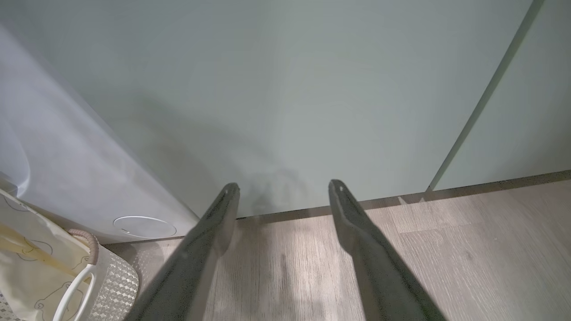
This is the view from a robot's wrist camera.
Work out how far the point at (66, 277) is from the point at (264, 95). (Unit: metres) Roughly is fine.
Around 0.53 meters, point to point.
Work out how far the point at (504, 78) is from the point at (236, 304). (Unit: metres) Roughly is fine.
Around 0.51 meters, point to point.
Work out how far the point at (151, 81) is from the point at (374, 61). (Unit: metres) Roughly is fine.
Around 0.20 meters, point to point.
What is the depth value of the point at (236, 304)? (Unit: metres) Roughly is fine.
Estimated at 0.39 meters.
